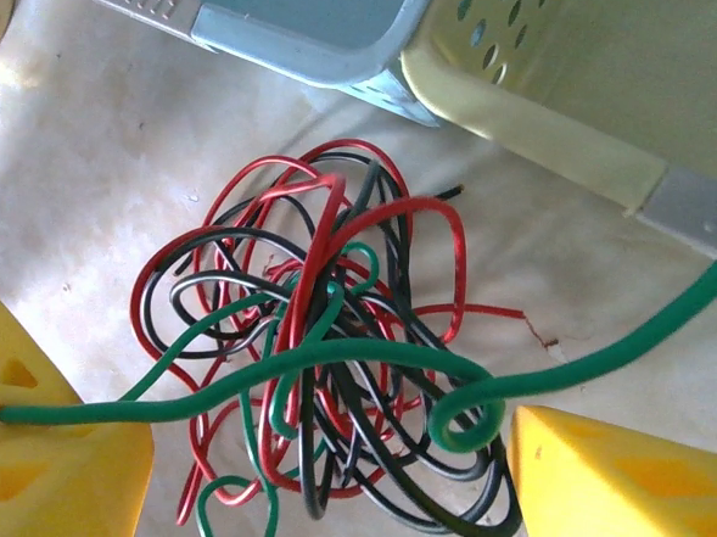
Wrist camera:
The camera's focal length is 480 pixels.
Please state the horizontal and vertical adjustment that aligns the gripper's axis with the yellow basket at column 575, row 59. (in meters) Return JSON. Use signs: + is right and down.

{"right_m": 0.088, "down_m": -0.060}

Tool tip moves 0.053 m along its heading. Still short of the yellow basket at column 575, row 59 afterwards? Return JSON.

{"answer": true}

